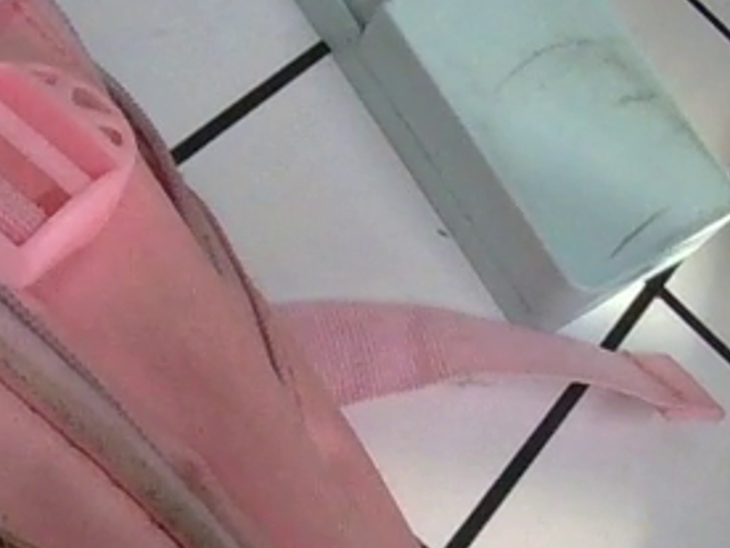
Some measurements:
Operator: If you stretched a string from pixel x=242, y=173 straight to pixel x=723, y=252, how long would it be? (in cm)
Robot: 13.2 cm
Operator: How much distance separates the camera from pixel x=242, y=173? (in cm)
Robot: 23.4 cm
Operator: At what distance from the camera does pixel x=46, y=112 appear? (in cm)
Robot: 17.6 cm
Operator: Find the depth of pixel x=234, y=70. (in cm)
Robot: 24.6 cm
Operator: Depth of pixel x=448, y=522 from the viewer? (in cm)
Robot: 21.3 cm
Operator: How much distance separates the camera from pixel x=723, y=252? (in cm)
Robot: 27.9 cm
